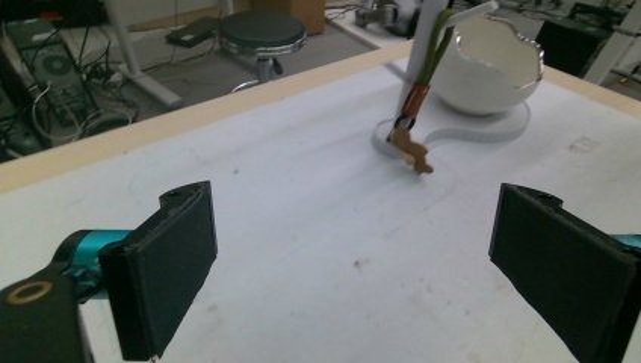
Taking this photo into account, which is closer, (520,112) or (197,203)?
(197,203)

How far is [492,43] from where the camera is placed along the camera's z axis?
0.43 m

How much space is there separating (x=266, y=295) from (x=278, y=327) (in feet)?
0.08

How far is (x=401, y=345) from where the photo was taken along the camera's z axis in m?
0.22

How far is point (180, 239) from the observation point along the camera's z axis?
0.07m

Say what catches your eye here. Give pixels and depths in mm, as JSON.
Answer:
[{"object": "charm", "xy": [411, 150], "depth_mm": 334}]

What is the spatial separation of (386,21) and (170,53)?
143.8cm

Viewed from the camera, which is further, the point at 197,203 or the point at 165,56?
the point at 165,56

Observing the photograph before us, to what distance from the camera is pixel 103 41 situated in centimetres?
183.6

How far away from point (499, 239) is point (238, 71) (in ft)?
6.37

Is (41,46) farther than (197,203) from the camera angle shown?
Yes

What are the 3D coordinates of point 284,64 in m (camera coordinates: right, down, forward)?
(-0.217, -0.713, 1.991)

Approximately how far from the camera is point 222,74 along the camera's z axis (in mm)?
1821

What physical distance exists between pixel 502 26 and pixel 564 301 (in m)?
0.46

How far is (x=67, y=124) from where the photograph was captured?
1400mm

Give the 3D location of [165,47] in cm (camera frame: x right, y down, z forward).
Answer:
(-96.5, -83.3, 202.8)

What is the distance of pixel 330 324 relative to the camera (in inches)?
9.10

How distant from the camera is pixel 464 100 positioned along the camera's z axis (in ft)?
1.28
